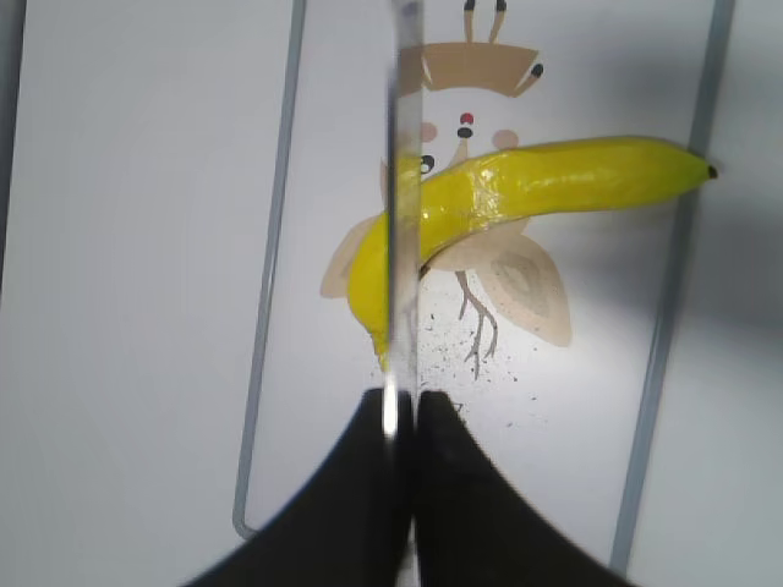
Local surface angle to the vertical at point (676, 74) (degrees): 90
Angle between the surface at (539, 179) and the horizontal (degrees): 5
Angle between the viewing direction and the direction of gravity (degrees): 23
